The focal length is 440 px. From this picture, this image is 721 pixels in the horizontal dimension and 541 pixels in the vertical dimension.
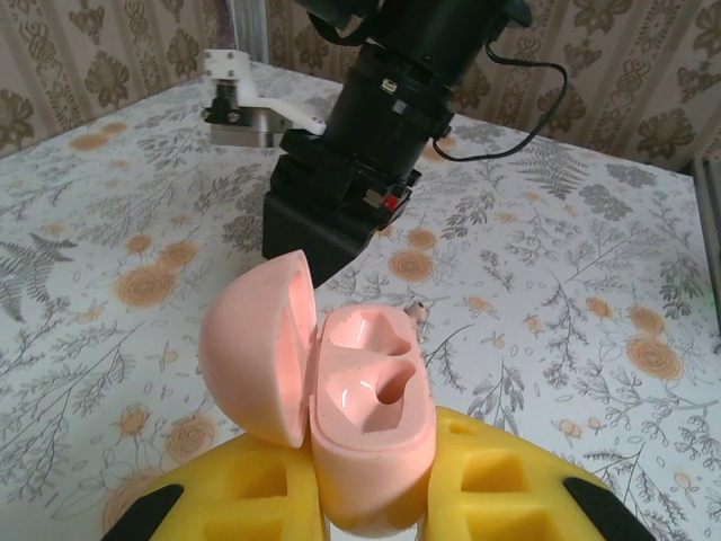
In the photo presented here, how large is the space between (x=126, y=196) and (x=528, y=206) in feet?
1.372

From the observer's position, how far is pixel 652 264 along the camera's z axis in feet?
1.372

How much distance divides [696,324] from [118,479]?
439 mm

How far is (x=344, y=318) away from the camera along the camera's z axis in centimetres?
9.6

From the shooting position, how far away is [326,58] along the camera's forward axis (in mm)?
755

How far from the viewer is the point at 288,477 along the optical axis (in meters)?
0.064

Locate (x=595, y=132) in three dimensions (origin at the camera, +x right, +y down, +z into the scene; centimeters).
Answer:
(33.4, -20.0, 62.9)

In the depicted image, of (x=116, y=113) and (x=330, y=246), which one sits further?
(x=116, y=113)

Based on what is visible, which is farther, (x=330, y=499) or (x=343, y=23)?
(x=343, y=23)

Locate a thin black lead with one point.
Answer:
[513, 73]

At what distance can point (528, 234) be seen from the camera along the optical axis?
43.7 cm

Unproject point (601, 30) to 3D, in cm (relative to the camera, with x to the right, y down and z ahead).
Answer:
(30.3, -30.7, 55.5)

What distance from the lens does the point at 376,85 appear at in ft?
0.726

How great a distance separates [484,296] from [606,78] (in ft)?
1.369

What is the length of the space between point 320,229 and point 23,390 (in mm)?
221

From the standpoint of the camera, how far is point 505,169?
0.532 m

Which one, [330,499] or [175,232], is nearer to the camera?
[330,499]

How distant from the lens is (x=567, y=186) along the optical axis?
51.3 cm
